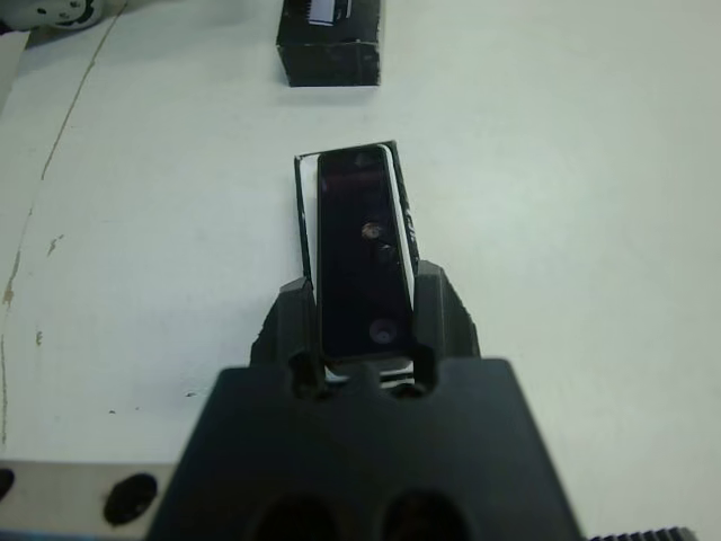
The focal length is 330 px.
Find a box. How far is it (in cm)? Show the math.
Position in the image: (329, 38)
Endpoints: (277, 43), (380, 43)
Size in pixels = 380 - 277 = 103 px
True size ≈ 5.5 cm
Distance from the camera = focal length · true size / size in pixels = 330 · 5.5 / 103 = 17.6 cm
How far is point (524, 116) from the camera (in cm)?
18.8
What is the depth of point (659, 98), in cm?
18.7
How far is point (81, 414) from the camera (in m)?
0.152
